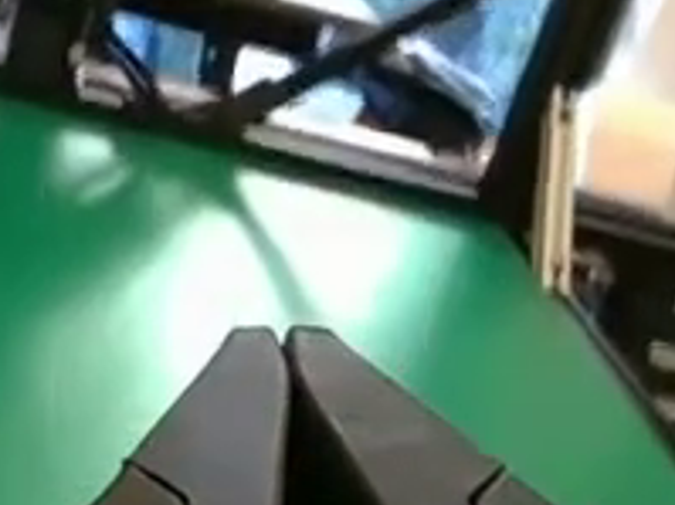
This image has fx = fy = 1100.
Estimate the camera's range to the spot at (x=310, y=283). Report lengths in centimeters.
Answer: 64.8 centimeters
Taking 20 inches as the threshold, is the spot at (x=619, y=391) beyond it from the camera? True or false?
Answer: True
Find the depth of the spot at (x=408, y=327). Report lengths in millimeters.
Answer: 631 millimeters
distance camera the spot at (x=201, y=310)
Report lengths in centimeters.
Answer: 56.7 centimeters
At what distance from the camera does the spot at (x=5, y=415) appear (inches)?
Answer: 16.6 inches
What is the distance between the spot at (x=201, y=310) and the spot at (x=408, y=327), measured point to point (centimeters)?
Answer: 12.7 centimeters
